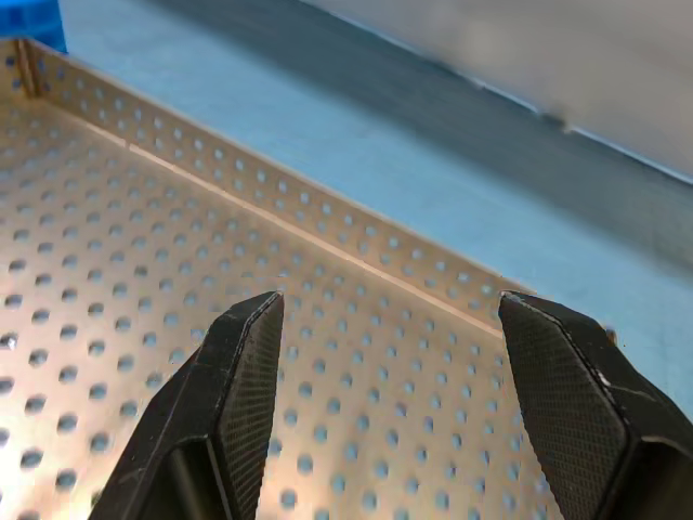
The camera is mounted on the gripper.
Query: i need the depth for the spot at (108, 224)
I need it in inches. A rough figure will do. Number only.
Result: 9
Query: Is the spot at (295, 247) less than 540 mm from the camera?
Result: yes
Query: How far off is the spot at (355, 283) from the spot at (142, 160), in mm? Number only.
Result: 156
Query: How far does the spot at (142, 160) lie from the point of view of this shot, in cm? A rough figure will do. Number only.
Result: 27
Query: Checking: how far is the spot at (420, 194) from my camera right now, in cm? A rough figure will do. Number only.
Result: 32
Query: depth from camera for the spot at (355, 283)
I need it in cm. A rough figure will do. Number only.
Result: 24
